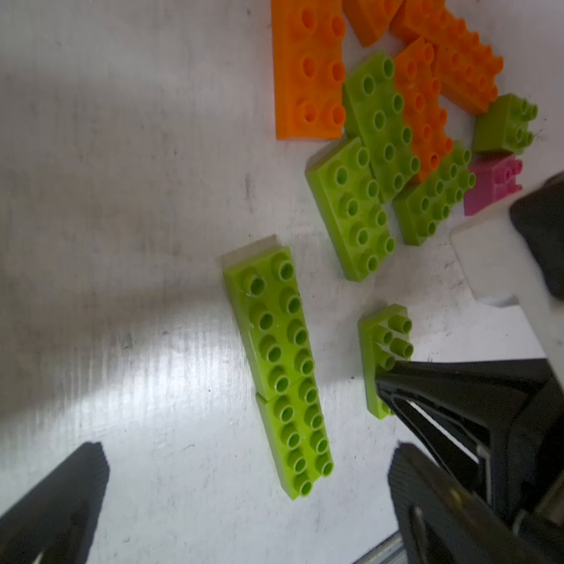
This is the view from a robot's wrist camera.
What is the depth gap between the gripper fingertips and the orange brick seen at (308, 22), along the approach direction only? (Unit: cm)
Still 9.4 cm.
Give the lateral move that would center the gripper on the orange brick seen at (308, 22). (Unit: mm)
I'd say 24 mm right.
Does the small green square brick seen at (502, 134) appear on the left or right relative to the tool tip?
Right, I think.
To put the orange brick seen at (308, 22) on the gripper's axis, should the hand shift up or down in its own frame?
To aim directly at the orange brick seen at (308, 22), the end effector must shift, in its own frame, up.
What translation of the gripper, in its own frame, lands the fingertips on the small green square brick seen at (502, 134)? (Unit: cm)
You'd move 16.5 cm right, 7.5 cm up and 16.0 cm forward.
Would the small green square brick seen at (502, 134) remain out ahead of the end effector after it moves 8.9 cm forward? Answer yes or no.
yes
